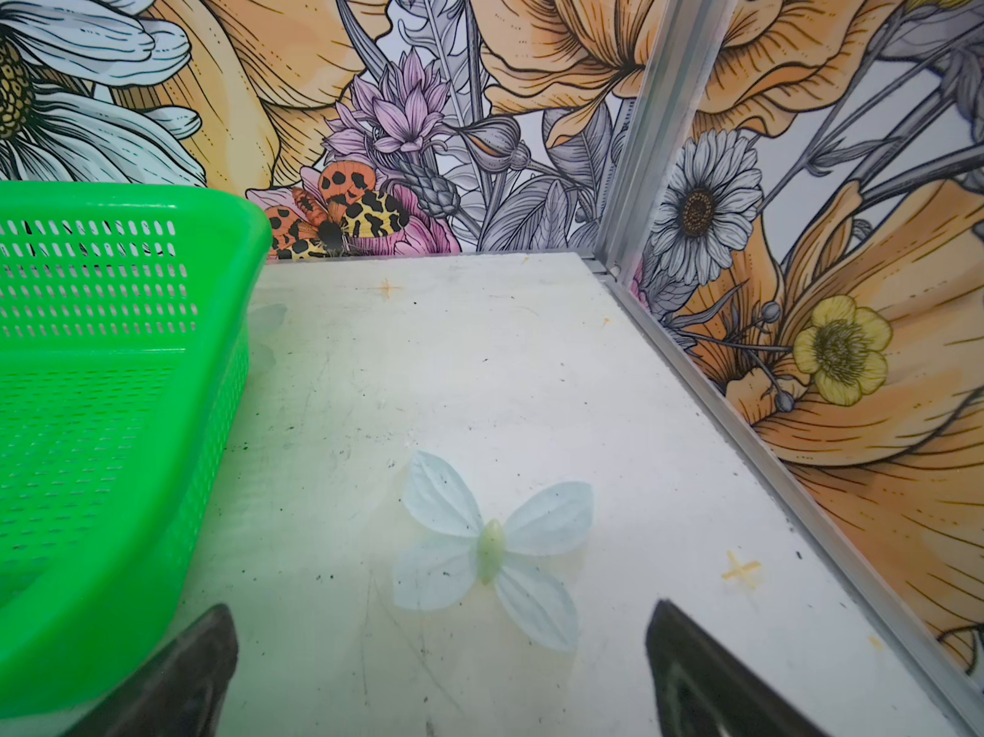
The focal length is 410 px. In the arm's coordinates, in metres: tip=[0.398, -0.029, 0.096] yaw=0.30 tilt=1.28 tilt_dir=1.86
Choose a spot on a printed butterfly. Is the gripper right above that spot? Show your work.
Printed butterfly: at (491, 549)
Spot straight below the gripper: (429, 719)
Error right in the image ~ 0.030 m
Error up in the image ~ 0.064 m
Image right, in the arm's axes = (cos(yaw), sin(yaw)) = (cos(0.30), sin(0.30)) = (0.955, 0.296)
Image up, in the arm's axes = (-sin(yaw), cos(yaw)) = (-0.296, 0.955)
Move = error right * image right + error up * image up = 0.030 * (0.955, 0.296) + 0.064 * (-0.296, 0.955) = (0.010, 0.070) m
New position = tip + move = (0.398, -0.029) + (0.010, 0.070) = (0.408, 0.041) m
Distance to move = sqrt(0.010**2 + 0.070**2) = 0.071 m
Lined up (within 0.02 m)? 0.071 >= 0.02, so no
